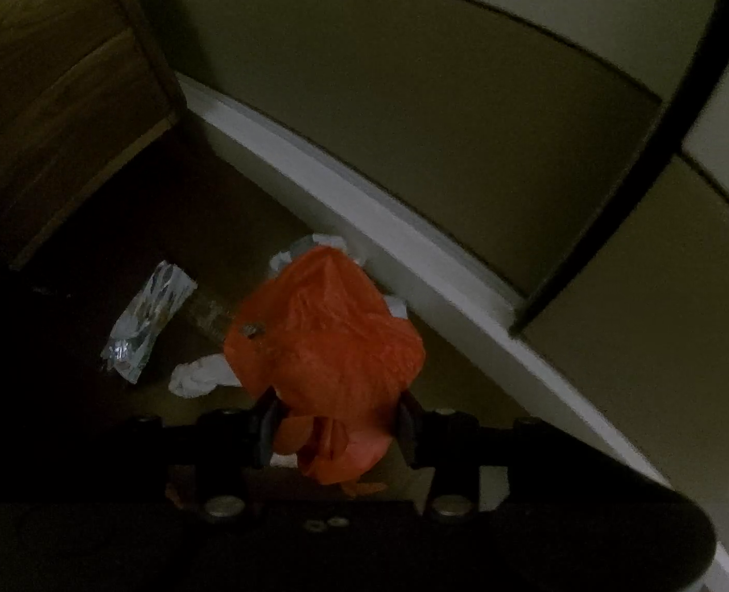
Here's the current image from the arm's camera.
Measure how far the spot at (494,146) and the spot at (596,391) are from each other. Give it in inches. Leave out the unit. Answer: 9.4
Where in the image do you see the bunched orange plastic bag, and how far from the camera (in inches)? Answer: (327,341), 5.4 inches
